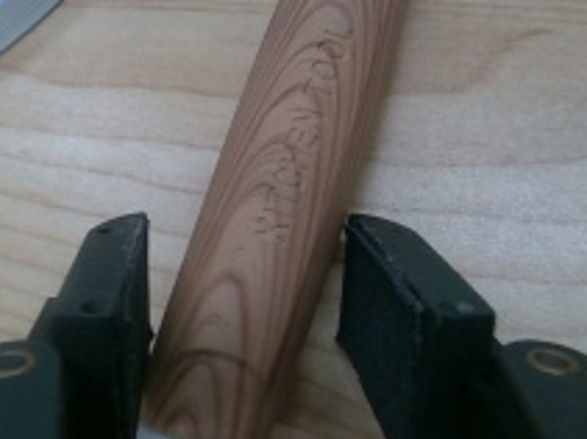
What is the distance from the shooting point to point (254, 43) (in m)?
0.128

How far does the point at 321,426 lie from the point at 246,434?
0.031 m

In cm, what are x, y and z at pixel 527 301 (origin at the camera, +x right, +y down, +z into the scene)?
(3.9, 1.4, 10.8)

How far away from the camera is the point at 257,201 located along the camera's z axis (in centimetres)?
8.9

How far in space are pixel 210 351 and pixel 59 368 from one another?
0.023m

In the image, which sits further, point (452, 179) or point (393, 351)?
point (452, 179)

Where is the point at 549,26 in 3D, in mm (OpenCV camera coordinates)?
(46, -35, 119)

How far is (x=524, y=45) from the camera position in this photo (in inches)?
4.67

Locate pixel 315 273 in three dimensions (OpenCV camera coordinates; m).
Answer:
(0.003, 0.008, 0.087)

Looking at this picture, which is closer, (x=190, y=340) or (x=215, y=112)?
(x=190, y=340)

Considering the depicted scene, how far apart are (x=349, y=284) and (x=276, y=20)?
0.136 ft

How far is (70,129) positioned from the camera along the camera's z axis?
131 mm

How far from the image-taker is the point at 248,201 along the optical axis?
0.088 meters

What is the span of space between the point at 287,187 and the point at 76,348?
40 mm

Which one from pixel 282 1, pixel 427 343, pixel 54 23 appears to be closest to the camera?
pixel 427 343

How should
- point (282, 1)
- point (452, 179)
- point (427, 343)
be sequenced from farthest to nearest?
point (452, 179) > point (282, 1) > point (427, 343)

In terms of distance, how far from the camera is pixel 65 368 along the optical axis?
6.6 cm

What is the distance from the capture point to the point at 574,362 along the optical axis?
0.070 m

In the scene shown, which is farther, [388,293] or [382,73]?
[382,73]

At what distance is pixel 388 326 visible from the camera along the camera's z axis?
78mm

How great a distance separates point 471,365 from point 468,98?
0.062 metres

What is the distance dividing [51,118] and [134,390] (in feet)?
0.266

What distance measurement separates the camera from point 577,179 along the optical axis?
112 mm
